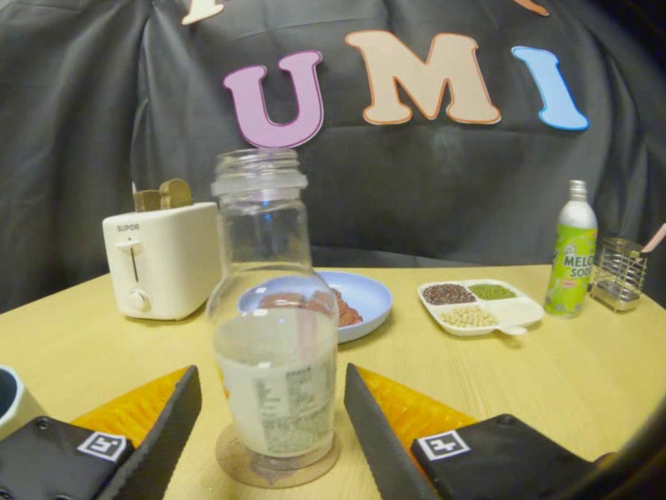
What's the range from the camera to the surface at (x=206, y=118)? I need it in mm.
Looks like 759 millimetres.
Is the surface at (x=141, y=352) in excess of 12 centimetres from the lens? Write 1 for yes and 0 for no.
1
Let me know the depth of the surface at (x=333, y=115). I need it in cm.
Somewhere near 66.7 centimetres.
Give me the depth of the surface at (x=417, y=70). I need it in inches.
Somewhere near 23.0 inches.
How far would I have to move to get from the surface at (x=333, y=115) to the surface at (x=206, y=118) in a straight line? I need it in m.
I get 0.394 metres.
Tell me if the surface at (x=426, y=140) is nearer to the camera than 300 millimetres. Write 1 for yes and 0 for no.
0
